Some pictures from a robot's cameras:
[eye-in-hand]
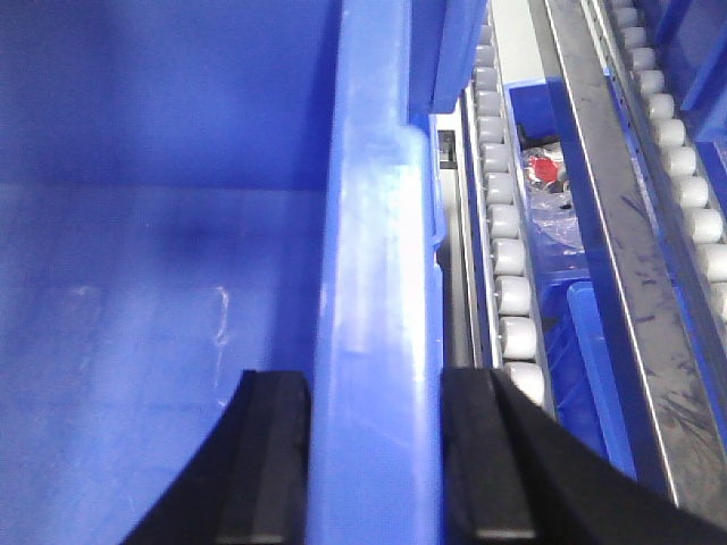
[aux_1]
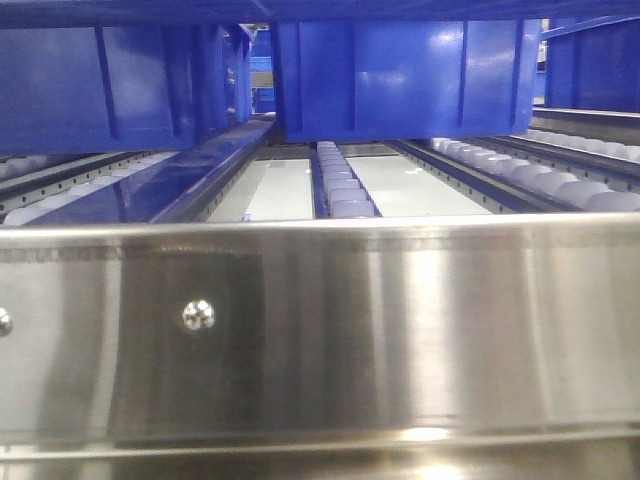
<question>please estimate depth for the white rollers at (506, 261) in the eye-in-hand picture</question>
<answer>About 452 mm</answer>
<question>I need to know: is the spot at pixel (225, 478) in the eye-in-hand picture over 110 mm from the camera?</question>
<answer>No</answer>
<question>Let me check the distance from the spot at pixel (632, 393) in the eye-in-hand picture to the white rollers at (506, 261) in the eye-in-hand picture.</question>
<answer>About 136 mm</answer>
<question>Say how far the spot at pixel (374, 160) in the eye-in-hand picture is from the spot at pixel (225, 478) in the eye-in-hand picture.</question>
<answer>About 72 mm</answer>
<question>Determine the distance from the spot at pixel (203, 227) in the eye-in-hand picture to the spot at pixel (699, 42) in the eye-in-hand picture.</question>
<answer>About 467 mm</answer>
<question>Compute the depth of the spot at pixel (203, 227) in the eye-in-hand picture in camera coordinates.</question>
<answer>About 309 mm</answer>
